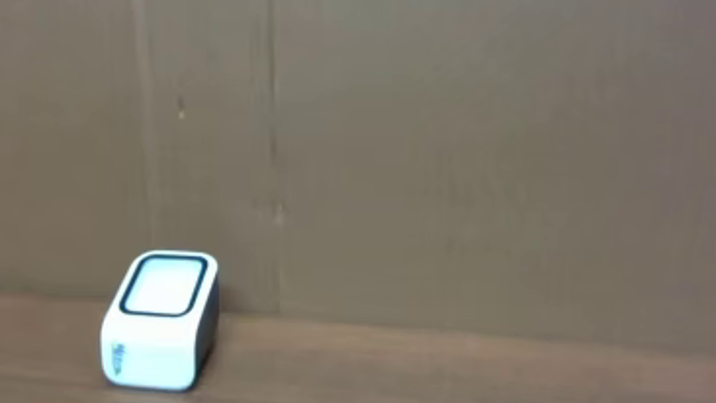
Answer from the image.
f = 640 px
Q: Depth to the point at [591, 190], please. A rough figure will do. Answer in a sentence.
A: The point at [591, 190] lies at roughly 62 cm from the camera.
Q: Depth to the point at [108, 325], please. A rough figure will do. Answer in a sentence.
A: The point at [108, 325] lies at roughly 55 cm from the camera.
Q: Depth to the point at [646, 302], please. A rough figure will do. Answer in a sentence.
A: The point at [646, 302] lies at roughly 65 cm from the camera.
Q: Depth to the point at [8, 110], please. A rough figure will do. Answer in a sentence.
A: The point at [8, 110] lies at roughly 68 cm from the camera.
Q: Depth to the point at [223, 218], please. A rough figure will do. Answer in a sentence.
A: The point at [223, 218] lies at roughly 68 cm from the camera.
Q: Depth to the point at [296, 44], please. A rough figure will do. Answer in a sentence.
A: The point at [296, 44] lies at roughly 62 cm from the camera.
